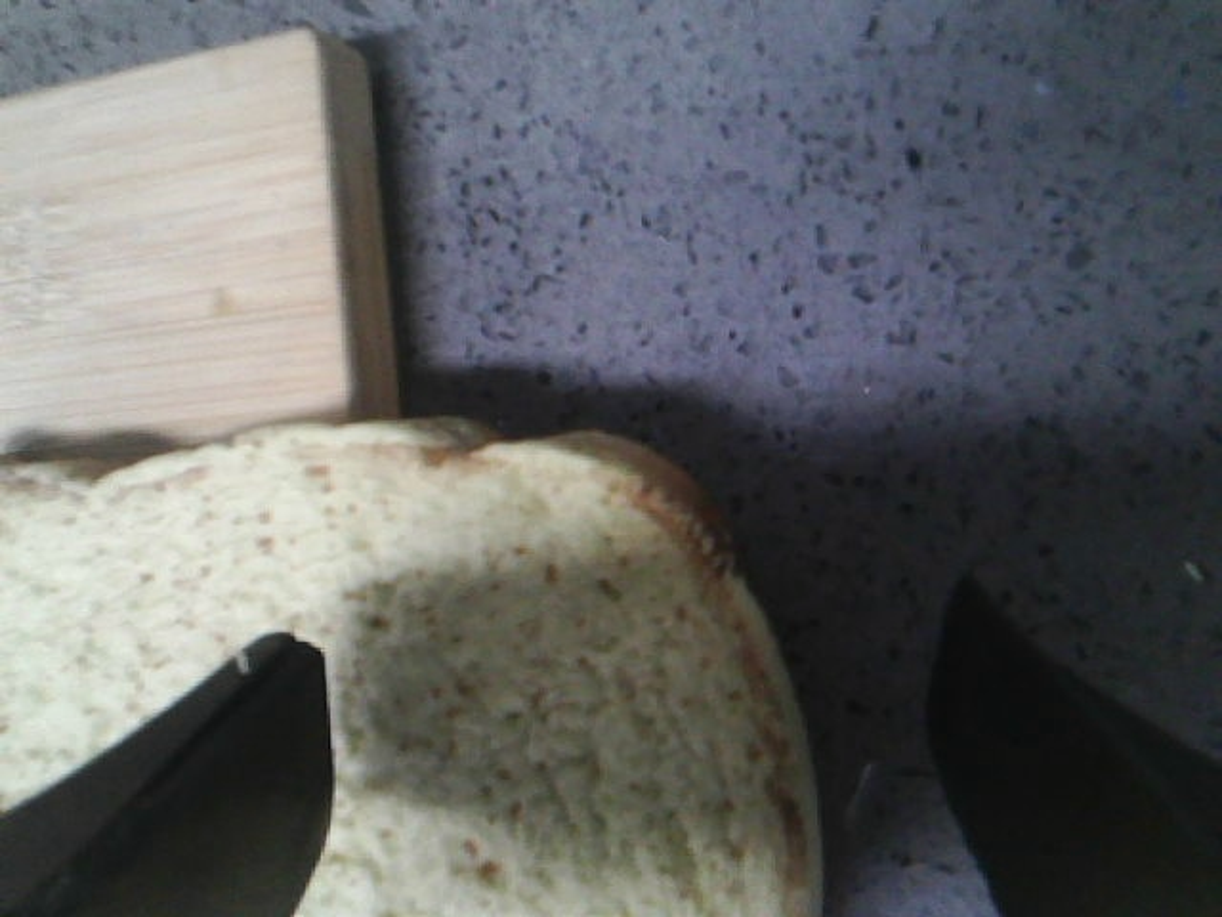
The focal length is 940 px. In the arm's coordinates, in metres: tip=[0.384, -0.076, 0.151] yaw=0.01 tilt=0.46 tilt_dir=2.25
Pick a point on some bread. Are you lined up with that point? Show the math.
Bread: at (569, 740)
Spot straight below the gripper: (648, 676)
Error right in the image ≈ -0.011 m
Error up in the image ≈ -0.010 m
Image right, in the arm's axes = (cos(yaw), sin(yaw)) = (cos(0.01), sin(0.01)) = (1.000, 0.010)
Image up, in the arm's axes = (-sin(yaw), cos(yaw)) = (-0.010, 1.000)
Move = error right * image right + error up * image up = -0.011 * (1.000, 0.010) + (-0.010) * (-0.010, 1.000) = (-0.011, -0.010) m
Goal = tip + move = (0.384, -0.076) + (-0.011, -0.010) = (0.373, -0.086) m
Length of the move = sqrt((-0.011)^2 + (-0.010)^2) = 0.015 m
Lined up (within 0.02 m)? 0.015 < 0.02, so yes
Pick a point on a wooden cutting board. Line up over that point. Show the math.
Wooden cutting board: at (193, 258)
Spot straight below the gripper: (648, 676)
Error right in the image ≈ -0.079 m
Error up in the image ≈ 0.063 m
Image right, in the arm's axes = (cos(yaw), sin(yaw)) = (cos(0.01), sin(0.01)) = (1.000, 0.010)
Image up, in the arm's axes = (-sin(yaw), cos(yaw)) = (-0.010, 1.000)
Move = error right * image right + error up * image up = -0.079 * (1.000, 0.010) + 0.063 * (-0.010, 1.000) = (-0.080, 0.062) m
Goal = tip + move = (0.384, -0.076) + (-0.080, 0.062) = (0.304, -0.014) m
Length of the move = sqrt((-0.080)^2 + 0.062^2) = 0.101 m
Lined up already (within 0.02 m)? 0.101 >= 0.02, so no
